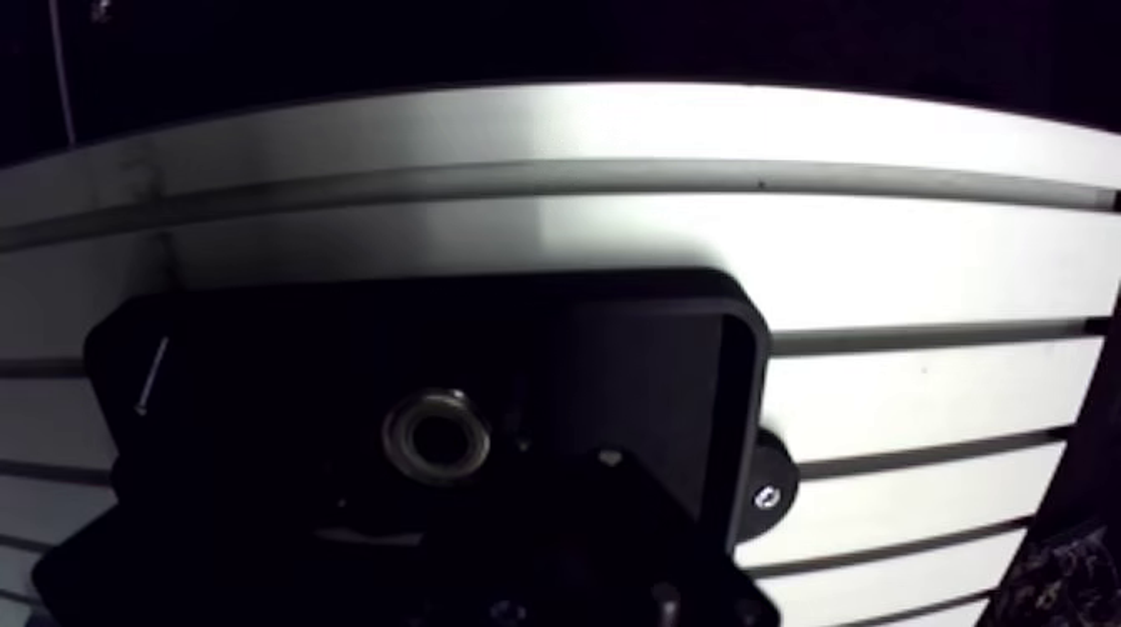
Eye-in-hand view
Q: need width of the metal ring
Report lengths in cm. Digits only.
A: 2.9
